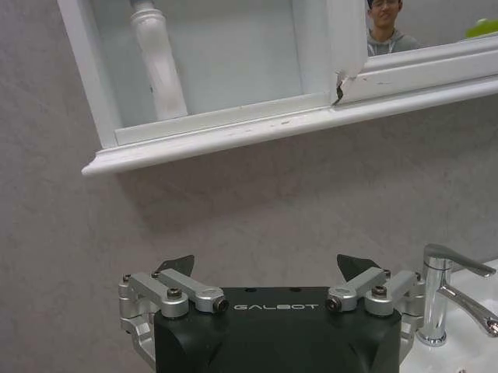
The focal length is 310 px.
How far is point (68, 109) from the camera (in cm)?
43.9
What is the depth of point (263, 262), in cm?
55.2
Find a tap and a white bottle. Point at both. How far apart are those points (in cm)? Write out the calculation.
Tap: pixel (440, 256), depth: about 49.8 cm
White bottle: pixel (148, 19), depth: about 36.6 cm
Offset across the image: about 53.4 cm
Depth offset = 49.8 - 36.6 = 13.2 cm
Straight-line distance = sqrt(offset across the image^2 + depth offset^2) = sqrt(53.4^2 + 13.2^2) = 55.0 cm
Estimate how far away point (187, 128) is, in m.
0.396
